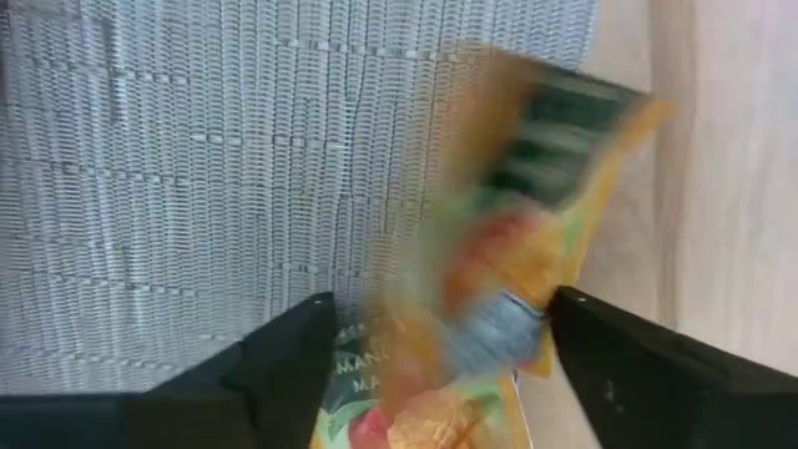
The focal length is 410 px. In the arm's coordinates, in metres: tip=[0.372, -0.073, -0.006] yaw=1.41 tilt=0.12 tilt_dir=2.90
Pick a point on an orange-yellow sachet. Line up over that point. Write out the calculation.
Orange-yellow sachet: pixel (500, 250)
Going straight down, the gripper lands at: (439, 298)
Offset right in the image ≈ 0.011 m
Offset up in the image ≈ 0.018 m
Image right, in the arm's axes = (cos(yaw), sin(yaw)) = (cos(1.41), sin(1.41)) = (0.160, 0.987)
Image up, in the arm's axes = (-sin(yaw), cos(yaw)) = (-0.987, 0.160)
Move = offset right * image right + offset up * image up = 0.011 * (0.160, 0.987) + 0.018 * (-0.987, 0.160) = (-0.016, 0.014) m
New position = tip + move = (0.372, -0.073) + (-0.016, 0.014) = (0.356, -0.059) m
Length of the move = sqrt((-0.016)^2 + 0.014^2) = 0.021 m
Lined up to begin with (within 0.02 m)? 0.021 >= 0.02, so no
